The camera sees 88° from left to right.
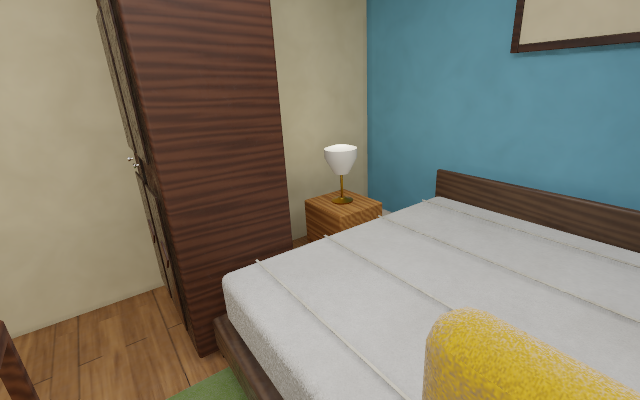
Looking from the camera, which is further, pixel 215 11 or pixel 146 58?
pixel 215 11

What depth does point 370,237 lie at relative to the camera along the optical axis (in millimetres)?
2205

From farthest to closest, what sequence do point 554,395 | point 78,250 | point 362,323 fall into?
point 78,250 → point 362,323 → point 554,395

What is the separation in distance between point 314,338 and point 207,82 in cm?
130.8

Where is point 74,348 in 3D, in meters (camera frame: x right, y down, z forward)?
(-1.618, 0.979, 2.206)

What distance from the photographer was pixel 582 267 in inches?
68.86

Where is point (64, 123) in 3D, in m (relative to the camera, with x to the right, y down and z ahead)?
(-1.677, -0.502, 2.197)

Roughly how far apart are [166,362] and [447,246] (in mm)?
1858

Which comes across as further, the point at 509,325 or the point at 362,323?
the point at 362,323

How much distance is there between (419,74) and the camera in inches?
118.07

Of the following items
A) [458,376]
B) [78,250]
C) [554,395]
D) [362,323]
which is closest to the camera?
[554,395]

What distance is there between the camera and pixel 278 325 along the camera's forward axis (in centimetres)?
146.2

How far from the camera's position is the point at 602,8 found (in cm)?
186.7

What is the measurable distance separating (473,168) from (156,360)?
2708mm

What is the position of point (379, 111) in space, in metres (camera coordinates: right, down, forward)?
(0.623, -0.927, 3.507)

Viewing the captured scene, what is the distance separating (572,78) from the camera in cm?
209.3

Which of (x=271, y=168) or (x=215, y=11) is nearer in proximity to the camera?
(x=215, y=11)

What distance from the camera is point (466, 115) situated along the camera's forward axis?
8.946ft

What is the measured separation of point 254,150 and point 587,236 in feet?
6.994

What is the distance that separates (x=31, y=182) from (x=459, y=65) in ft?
10.433

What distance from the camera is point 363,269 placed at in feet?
6.056

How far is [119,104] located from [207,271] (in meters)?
1.173

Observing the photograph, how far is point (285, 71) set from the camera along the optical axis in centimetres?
299.4
